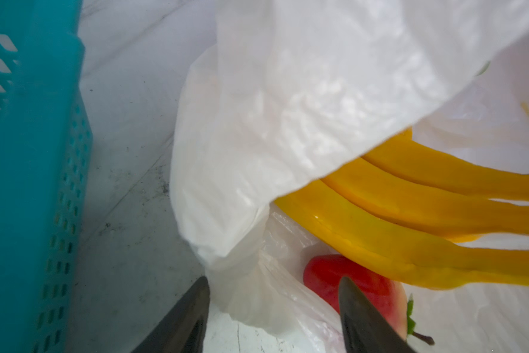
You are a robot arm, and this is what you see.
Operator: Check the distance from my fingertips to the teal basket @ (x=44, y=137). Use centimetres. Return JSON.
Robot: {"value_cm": 10.1}
